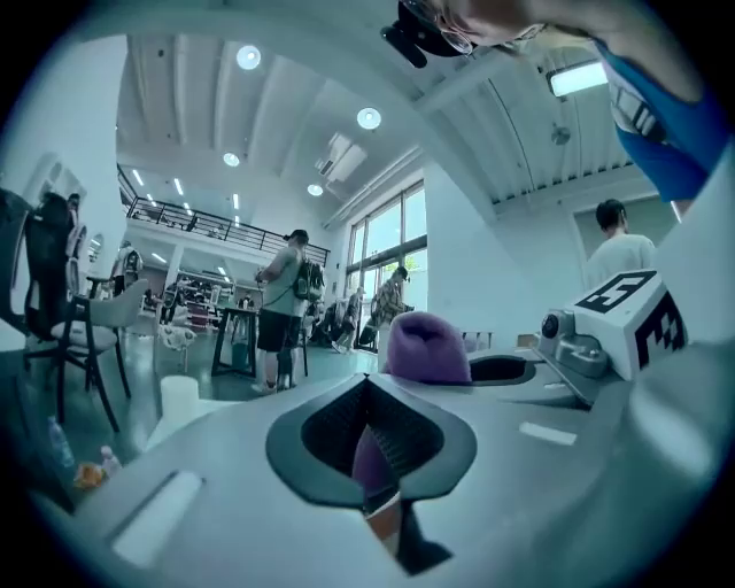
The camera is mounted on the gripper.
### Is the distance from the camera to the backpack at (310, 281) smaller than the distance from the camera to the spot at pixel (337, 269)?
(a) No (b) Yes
(b)

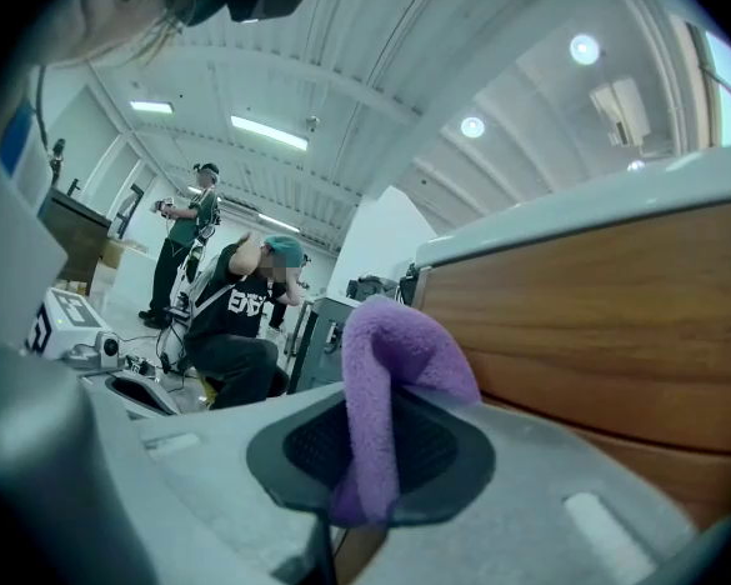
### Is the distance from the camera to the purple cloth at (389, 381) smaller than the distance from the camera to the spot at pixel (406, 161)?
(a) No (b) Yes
(b)

